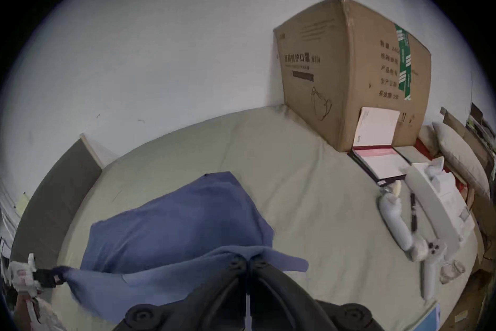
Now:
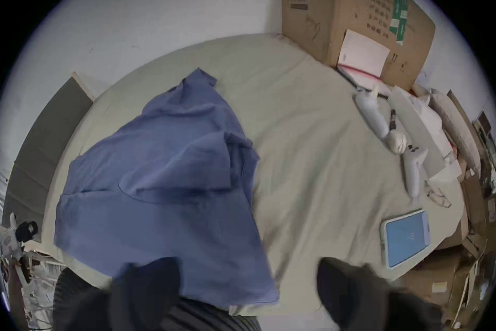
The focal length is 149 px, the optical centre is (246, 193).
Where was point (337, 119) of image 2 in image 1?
[364, 251]
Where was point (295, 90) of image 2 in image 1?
[321, 217]
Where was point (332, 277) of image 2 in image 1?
on the gripper
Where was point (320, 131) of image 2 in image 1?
[348, 277]
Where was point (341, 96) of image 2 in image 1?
[365, 208]
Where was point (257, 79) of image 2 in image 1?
[277, 202]
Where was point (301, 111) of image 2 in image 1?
[330, 254]
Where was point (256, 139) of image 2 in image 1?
hidden
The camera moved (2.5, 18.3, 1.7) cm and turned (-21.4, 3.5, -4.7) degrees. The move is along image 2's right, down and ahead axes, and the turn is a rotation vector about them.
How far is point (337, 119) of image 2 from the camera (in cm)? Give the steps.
Match in image 1: (364, 251)
Lens distortion: too large to triangulate
Depth ≈ 23.4 cm
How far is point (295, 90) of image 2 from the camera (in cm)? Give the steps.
Match in image 1: (321, 217)
Lens distortion: too large to triangulate
Depth ≈ 27.0 cm
